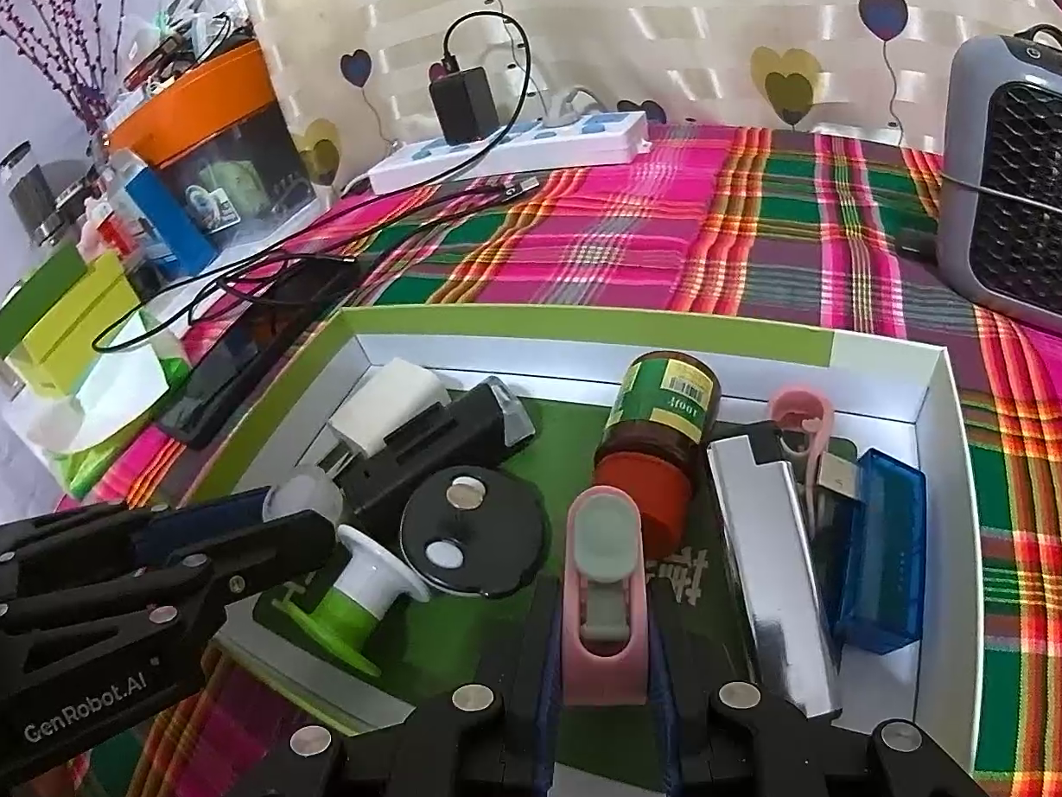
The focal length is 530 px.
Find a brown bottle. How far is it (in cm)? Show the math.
Pixel: (659, 434)
Endpoints: (601, 439), (697, 465)
Apparent span = √((697 - 601)² + (465 - 439)²) = 99 px
Physical span ≈ 2.6 cm
Depth = focal length · physical span / apparent span = 530 · 2.6 / 99 = 13.9 cm
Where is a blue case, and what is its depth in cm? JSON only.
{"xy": [881, 556], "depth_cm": 11.8}
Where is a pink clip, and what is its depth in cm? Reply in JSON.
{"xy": [603, 598], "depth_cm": 11.0}
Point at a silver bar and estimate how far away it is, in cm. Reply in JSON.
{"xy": [765, 563], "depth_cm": 12.1}
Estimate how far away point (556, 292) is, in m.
0.246
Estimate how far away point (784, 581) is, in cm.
11.9
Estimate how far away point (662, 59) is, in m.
0.362
